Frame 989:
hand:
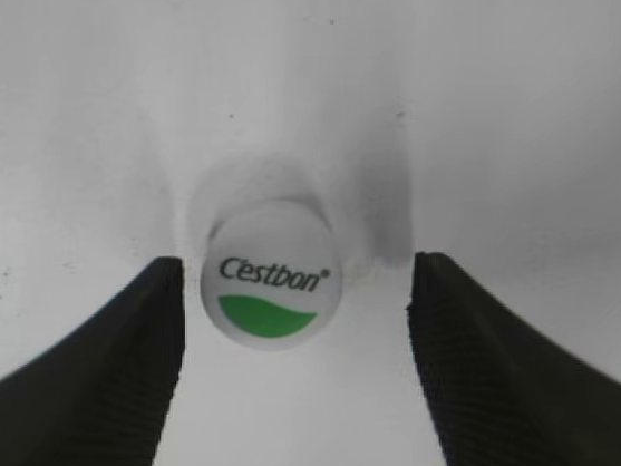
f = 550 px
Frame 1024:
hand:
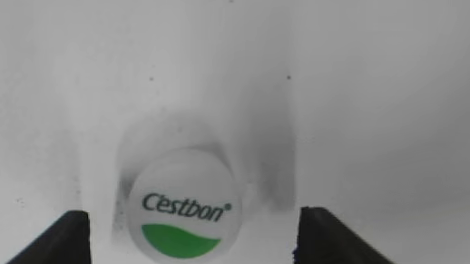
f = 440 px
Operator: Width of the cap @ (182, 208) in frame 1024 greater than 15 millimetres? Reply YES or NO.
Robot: YES
